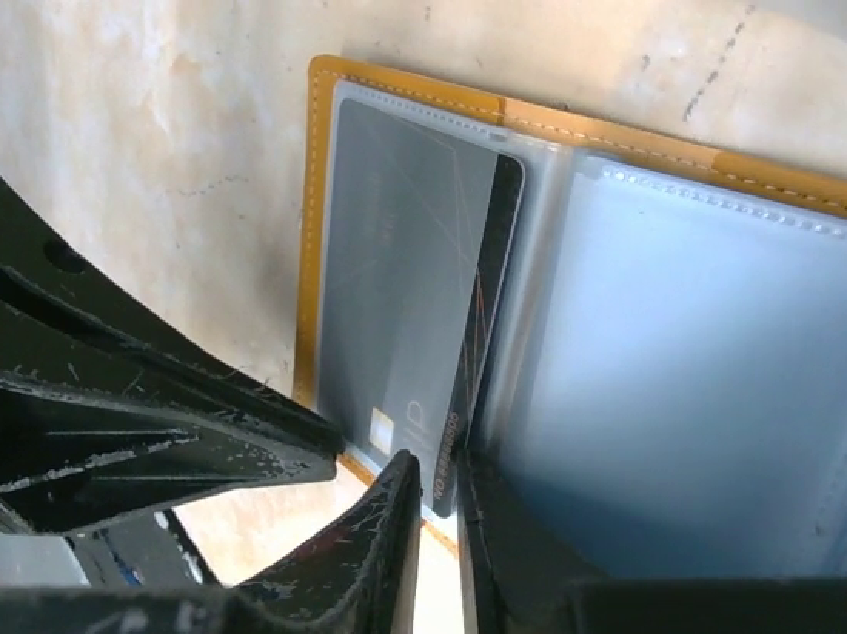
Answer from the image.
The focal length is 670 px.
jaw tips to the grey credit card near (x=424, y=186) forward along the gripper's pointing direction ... 4.3 centimetres
